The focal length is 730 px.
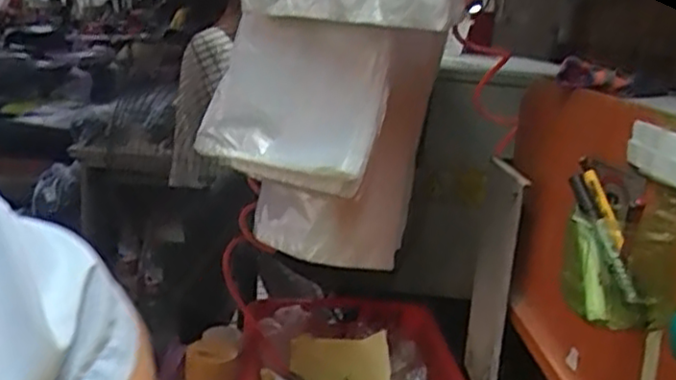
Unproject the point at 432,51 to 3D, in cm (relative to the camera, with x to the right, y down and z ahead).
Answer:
(13.3, -19.6, 102.5)

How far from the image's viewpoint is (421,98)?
3.397ft

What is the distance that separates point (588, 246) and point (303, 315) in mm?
838

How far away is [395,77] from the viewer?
1036 millimetres

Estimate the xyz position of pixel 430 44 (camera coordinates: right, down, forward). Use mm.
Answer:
(129, -202, 1012)

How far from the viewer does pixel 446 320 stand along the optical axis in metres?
1.72

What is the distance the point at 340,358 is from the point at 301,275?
2.913 ft

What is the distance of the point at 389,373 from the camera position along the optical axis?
121.7cm

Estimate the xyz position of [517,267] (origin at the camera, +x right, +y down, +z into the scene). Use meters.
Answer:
(0.241, 0.104, 0.982)

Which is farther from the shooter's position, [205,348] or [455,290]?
[455,290]

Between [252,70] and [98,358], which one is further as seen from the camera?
[252,70]

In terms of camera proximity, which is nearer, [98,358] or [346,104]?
[98,358]

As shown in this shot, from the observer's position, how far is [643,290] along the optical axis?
589mm

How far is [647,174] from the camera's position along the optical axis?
64.6 centimetres

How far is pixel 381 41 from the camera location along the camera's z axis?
0.80 m

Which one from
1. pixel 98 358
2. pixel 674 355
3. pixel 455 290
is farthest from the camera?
pixel 455 290

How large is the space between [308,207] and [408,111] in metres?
0.26

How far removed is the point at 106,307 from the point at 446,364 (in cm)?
93.3

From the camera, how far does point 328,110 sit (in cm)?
85.6

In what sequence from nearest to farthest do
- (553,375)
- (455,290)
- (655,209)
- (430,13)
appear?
(655,209), (430,13), (553,375), (455,290)

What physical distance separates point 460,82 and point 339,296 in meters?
0.64

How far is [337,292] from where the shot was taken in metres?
1.72

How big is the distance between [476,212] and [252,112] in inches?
22.53
